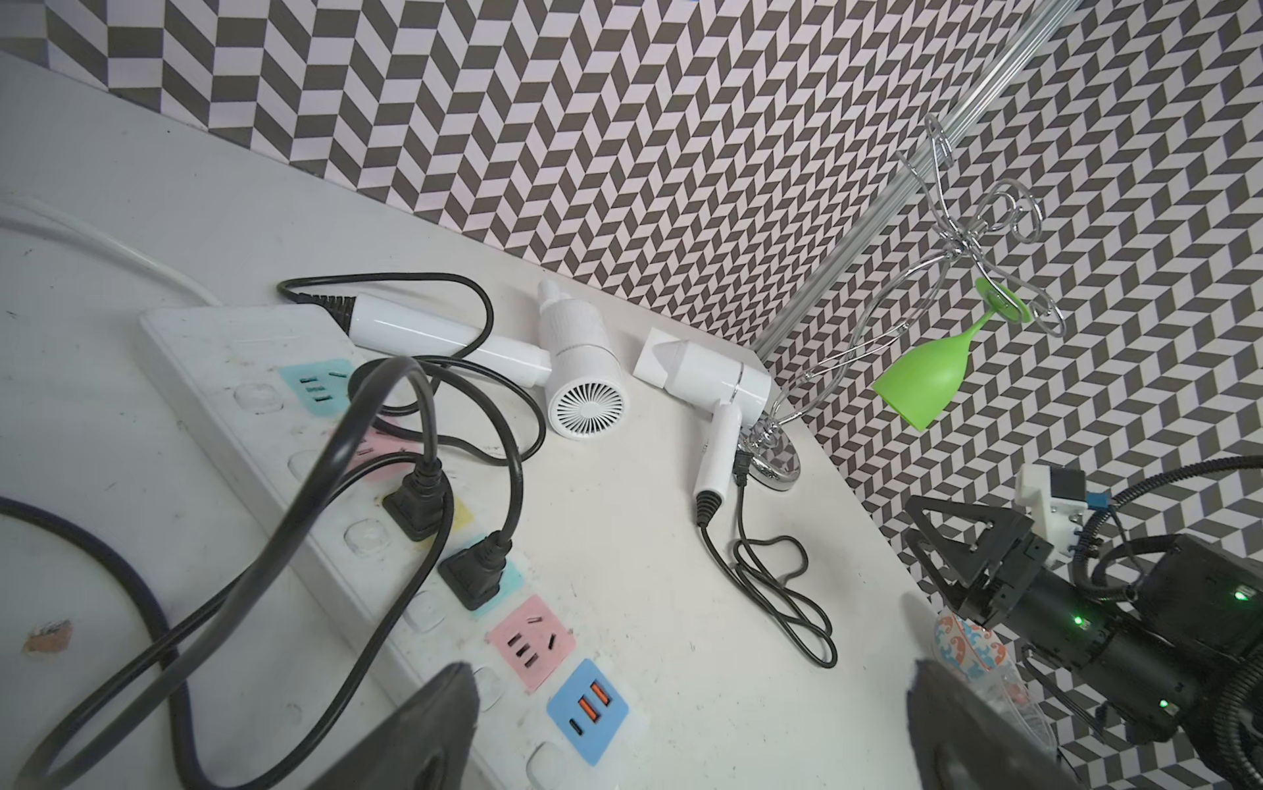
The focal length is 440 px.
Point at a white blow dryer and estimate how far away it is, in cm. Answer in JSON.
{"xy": [725, 385], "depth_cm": 52.1}
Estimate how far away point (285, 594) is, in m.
0.201
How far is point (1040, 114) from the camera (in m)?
0.688
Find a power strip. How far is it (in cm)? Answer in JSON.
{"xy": [247, 371], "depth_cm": 22.5}
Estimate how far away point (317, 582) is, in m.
0.201
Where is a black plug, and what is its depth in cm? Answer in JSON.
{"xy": [471, 571], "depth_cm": 21.7}
